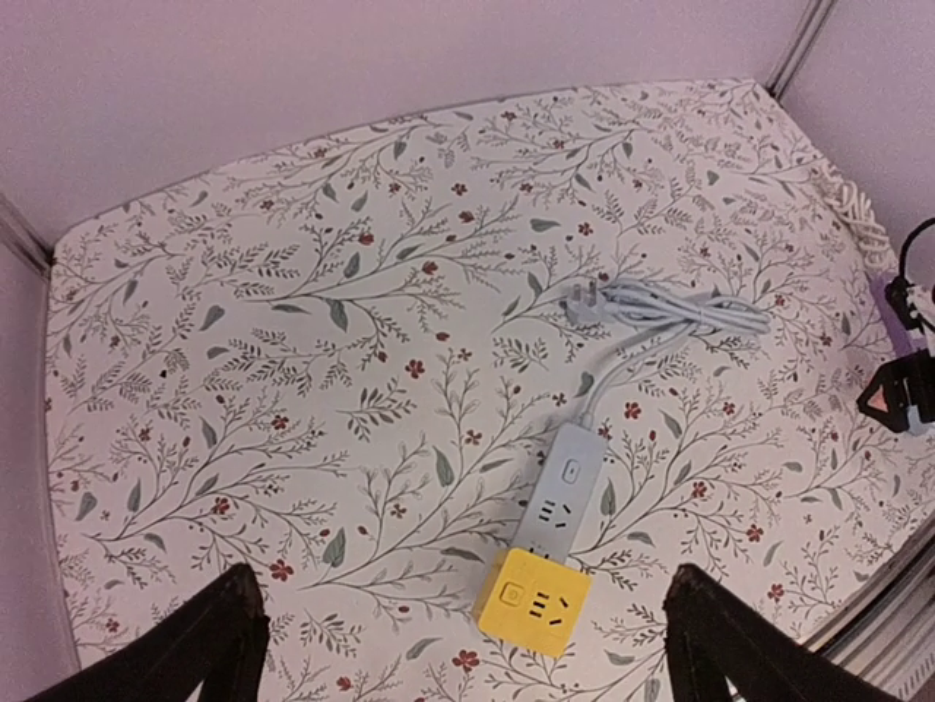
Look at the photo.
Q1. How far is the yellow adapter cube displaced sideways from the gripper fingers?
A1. Right: 4.2 centimetres.

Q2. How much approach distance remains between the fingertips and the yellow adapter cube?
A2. 12.6 centimetres.

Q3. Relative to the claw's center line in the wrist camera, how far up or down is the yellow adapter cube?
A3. Down: 17.7 centimetres.

